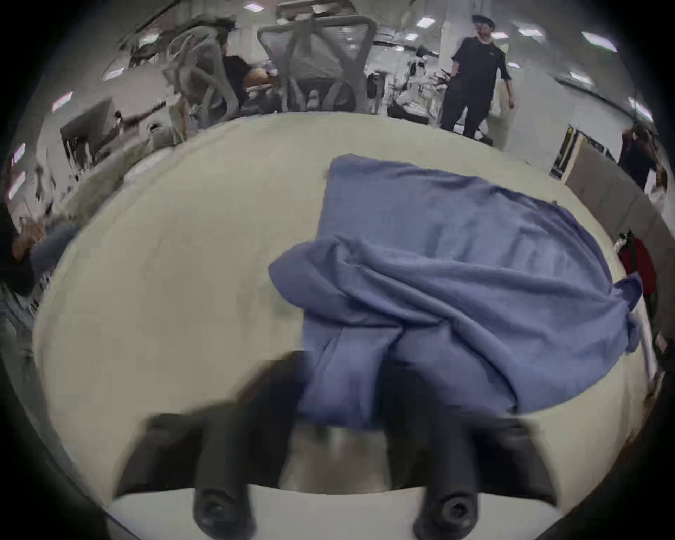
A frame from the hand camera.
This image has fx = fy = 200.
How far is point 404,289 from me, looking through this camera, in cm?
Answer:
12 centimetres, roughly.
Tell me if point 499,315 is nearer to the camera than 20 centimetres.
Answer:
Yes.
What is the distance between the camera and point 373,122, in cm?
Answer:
Maybe 56 centimetres.
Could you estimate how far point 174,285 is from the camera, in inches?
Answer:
Around 6 inches.
